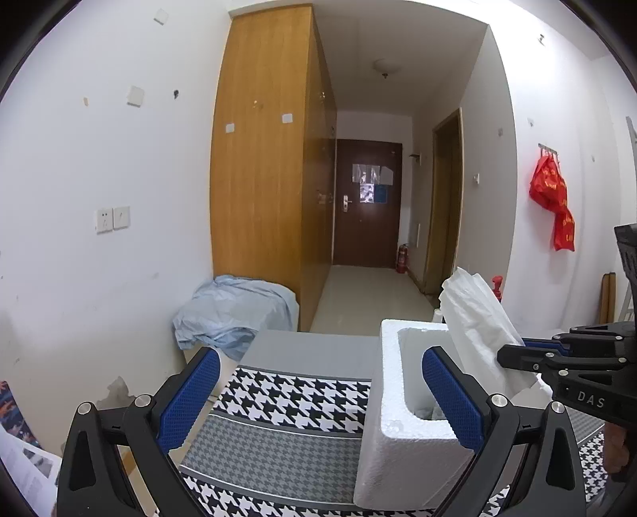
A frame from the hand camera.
Input: Find the distance between point column 468, row 435 and the camera. Report lengths in centimeters. Roughly is fine.
Output: 6 cm
Input: Please compare point column 201, row 296 and point column 438, row 87 and say which is nearer to the camera.
Output: point column 201, row 296
Input: ok so point column 452, row 290 and point column 174, row 282, which one is further away from the camera in this shot
Output: point column 174, row 282
Input: point column 312, row 420 or point column 382, row 281 nearer to camera
Output: point column 312, row 420
Input: What's the spatial distance between point column 452, row 290 and point column 438, row 87, in centimeters? Roughly is fine.
Output: 302 cm
Input: How far apart, point to point, are point column 382, row 281 and point column 312, row 420, in centimeters? Roughly is fine.
Output: 309 cm
